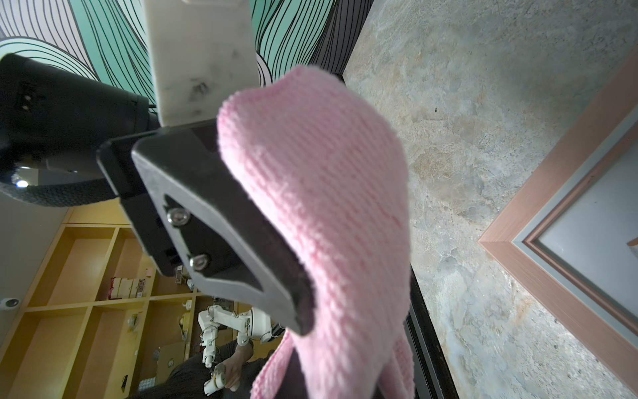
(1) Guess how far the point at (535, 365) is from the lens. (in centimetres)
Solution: 16.3
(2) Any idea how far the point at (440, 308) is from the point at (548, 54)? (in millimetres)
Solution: 221
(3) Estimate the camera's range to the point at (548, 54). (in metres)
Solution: 0.159
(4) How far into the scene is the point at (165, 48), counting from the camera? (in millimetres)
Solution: 93
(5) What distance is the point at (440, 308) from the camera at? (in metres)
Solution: 0.235
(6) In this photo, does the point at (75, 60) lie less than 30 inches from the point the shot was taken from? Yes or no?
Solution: Yes.
